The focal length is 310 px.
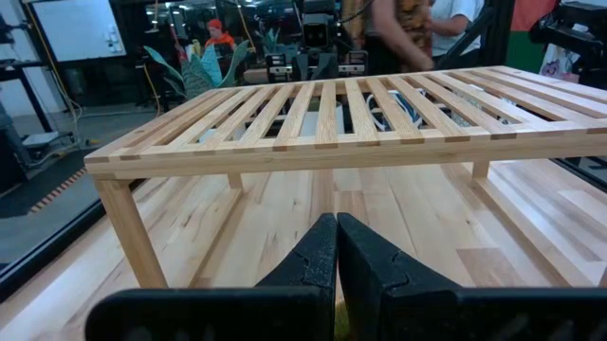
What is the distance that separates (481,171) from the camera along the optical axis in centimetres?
50.5

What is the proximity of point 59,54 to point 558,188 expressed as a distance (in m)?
4.31

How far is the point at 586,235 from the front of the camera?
0.36 m

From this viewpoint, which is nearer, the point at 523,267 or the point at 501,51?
the point at 523,267

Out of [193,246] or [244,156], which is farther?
[193,246]

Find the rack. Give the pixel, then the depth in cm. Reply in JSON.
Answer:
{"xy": [331, 113], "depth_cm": 26.0}

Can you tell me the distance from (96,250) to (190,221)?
0.13m

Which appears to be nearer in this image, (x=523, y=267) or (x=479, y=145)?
(x=479, y=145)

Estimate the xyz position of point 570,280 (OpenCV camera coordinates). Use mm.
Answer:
(260, 108, 299)

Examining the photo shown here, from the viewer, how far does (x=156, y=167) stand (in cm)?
21.4

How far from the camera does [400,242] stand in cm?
37.9

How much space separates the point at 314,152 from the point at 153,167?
0.373 ft

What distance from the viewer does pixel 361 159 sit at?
7.84 inches

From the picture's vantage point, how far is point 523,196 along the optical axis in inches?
17.66

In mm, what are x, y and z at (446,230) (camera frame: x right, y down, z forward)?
(180, 76, 393)

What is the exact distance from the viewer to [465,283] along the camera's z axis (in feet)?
1.02

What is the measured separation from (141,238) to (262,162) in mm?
128

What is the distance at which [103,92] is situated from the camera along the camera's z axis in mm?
3440
